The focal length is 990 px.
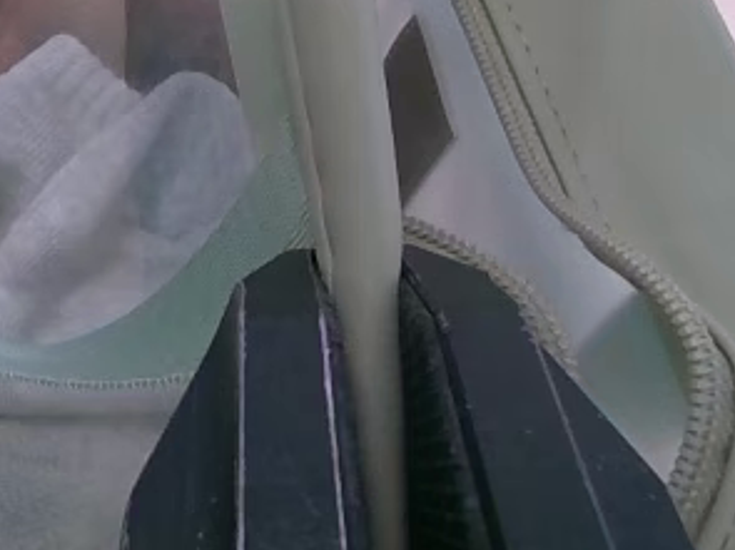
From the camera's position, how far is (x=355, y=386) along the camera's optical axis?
79 millimetres

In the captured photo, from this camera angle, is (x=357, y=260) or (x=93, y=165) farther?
(x=93, y=165)

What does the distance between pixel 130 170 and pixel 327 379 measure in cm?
14.2

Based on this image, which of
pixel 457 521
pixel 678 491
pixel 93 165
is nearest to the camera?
pixel 457 521

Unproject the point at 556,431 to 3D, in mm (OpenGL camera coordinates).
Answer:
(13, -10, -69)

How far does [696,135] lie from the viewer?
12.8 centimetres

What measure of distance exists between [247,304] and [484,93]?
0.214 ft

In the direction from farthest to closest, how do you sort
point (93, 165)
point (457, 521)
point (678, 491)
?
point (93, 165) > point (678, 491) > point (457, 521)

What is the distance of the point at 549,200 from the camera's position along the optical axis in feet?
0.384

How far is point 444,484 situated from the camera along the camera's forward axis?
0.226 ft

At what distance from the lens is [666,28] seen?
0.443 feet

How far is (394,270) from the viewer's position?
0.084 meters

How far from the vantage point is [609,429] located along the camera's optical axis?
70 millimetres

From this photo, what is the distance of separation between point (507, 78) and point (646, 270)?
3.4cm

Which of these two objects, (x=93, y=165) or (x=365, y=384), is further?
(x=93, y=165)

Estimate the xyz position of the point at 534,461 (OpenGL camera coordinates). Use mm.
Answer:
(11, -12, -66)

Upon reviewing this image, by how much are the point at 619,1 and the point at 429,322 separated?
78 mm

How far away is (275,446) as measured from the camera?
0.065 metres

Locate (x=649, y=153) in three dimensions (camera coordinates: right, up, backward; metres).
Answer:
(0.035, 0.015, -0.126)

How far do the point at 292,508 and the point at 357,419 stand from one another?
0.68 inches

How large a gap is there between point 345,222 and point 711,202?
0.192 ft

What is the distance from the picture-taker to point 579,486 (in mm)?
65

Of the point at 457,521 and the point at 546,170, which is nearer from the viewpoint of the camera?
the point at 457,521
